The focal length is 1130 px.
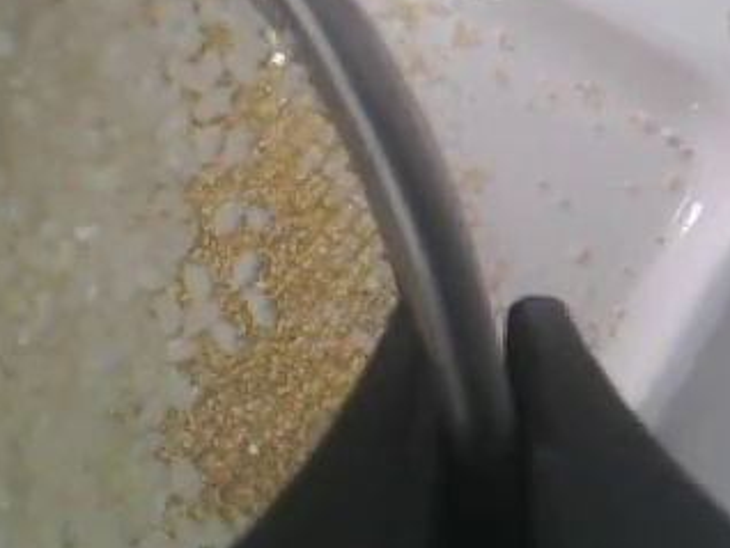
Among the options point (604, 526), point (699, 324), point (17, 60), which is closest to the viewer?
point (604, 526)

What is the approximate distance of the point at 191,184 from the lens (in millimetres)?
132

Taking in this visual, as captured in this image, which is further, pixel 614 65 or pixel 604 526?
pixel 614 65

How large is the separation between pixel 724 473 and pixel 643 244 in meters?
0.049

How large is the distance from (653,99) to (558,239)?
0.037 metres

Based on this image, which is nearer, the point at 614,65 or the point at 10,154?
the point at 10,154

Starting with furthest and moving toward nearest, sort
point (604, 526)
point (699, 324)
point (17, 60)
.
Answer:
point (699, 324), point (17, 60), point (604, 526)

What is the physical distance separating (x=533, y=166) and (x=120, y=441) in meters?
0.138

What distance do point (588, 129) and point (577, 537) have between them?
0.572 feet

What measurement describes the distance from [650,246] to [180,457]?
0.135 m

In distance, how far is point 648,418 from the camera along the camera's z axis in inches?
9.34

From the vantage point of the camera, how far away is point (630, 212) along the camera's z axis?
9.53 inches

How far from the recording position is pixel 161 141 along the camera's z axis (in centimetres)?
13.1

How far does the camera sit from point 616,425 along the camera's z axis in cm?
9.7

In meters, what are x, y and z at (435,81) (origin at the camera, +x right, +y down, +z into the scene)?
(0.016, -0.044, 0.257)

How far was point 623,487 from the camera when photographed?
0.292ft

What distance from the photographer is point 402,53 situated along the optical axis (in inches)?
10.24

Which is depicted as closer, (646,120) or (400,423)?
(400,423)

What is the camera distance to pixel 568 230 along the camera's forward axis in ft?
0.804

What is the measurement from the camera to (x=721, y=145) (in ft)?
0.778

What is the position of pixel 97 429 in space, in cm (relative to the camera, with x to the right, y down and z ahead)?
(-3.0, 1.7, 13.6)

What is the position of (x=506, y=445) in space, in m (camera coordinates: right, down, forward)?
(0.012, 0.014, 0.096)
